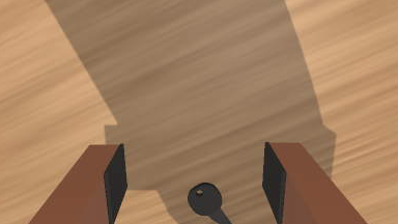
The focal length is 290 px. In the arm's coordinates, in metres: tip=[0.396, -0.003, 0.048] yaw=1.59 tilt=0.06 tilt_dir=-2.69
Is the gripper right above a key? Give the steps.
Key: at (212, 208)
Where the gripper would land: (195, 136)
Gap right in the picture ≈ 0.009 m
Gap up in the picture ≈ -0.043 m
Picture right, in the arm's axes = (cos(yaw), sin(yaw)) = (cos(1.59), sin(1.59)) = (-0.019, 1.000)
Picture up, in the arm's axes = (-sin(yaw), cos(yaw)) = (-1.000, -0.019)
Move = gap right × picture right + gap up × picture up = 0.009 × (-0.019, 1.000) + (-0.043) × (-1.000, -0.019) = (0.043, 0.010) m
Target = tip + move = (0.396, -0.003) + (0.043, 0.010) = (0.439, 0.007) m
Distance to move = √(0.043² + 0.010²) = 0.044 m
Lined up (within 0.02 m)? 0.044 ≥ 0.02, so no
